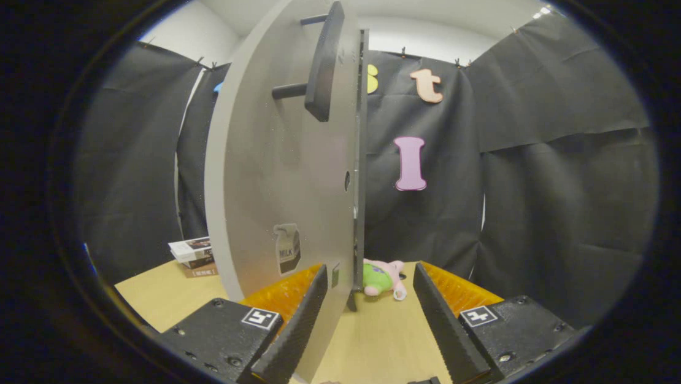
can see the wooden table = Yes
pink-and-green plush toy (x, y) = (383, 277)
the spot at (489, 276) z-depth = 0.86 m
